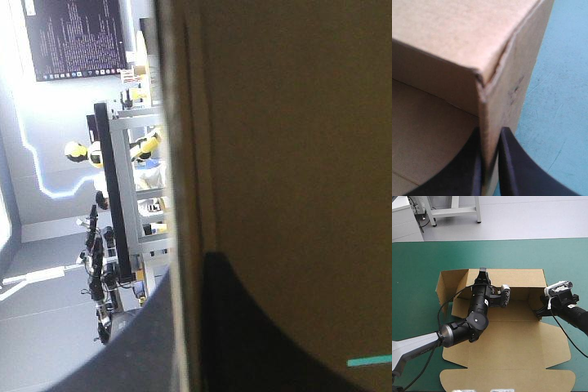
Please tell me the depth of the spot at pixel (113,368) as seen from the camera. Approx. 0.07 m.
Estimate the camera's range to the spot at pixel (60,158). Approx. 4.51 m.
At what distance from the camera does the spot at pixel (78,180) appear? Approx. 4.60 m.
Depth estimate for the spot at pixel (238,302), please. Approx. 0.09 m.
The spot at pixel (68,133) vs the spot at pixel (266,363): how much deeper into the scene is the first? Approx. 4.38 m.
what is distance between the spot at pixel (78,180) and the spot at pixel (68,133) Approx. 0.54 m.
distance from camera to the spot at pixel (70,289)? Approx. 3.96 m.
